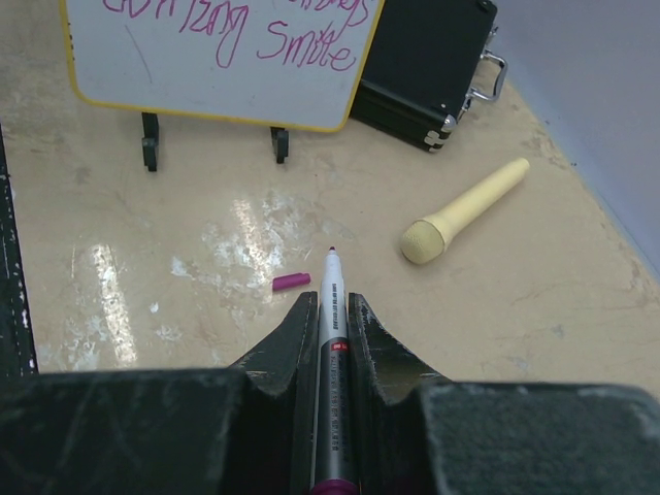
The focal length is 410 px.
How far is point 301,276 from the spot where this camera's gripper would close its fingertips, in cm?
29.3

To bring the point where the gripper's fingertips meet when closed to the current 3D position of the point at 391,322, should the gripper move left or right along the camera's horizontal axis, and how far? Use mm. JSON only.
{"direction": "right", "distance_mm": 59}

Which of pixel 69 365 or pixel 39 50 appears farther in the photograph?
pixel 39 50

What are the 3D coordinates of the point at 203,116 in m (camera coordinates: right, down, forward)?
(-0.152, -0.155, 0.455)

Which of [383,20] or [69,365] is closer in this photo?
[69,365]

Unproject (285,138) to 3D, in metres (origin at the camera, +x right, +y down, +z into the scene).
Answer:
(-0.063, -0.137, 0.483)

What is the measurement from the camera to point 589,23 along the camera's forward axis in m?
0.546

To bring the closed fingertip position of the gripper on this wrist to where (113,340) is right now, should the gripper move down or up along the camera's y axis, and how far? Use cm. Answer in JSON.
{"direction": "down", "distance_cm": 6.6}

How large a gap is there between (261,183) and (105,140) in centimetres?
18.9

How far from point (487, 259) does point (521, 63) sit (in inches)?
14.72

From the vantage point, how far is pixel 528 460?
0.029m

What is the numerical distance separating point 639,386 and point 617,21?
17.92 inches

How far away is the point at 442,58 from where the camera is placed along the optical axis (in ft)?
1.810

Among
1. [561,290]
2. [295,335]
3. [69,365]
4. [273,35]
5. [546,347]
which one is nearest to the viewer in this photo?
[295,335]

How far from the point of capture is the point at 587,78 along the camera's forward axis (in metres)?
0.571

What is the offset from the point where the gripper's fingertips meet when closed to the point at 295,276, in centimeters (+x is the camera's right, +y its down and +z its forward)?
(-4.5, 0.7, 29.0)

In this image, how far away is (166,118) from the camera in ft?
1.650

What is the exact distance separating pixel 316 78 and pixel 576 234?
396 millimetres

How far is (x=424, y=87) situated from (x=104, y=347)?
470 mm

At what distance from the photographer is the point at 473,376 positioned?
0.432m

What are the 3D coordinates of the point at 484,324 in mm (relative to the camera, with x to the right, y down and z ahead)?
(166, 80, 461)

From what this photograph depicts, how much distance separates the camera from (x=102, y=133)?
0.478 m

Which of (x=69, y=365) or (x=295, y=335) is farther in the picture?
(x=69, y=365)

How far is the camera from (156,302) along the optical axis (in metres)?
0.407

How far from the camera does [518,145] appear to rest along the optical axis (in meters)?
0.592

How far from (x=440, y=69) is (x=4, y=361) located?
0.584 metres

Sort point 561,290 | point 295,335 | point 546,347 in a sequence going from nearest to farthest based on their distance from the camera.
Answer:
point 295,335 → point 546,347 → point 561,290
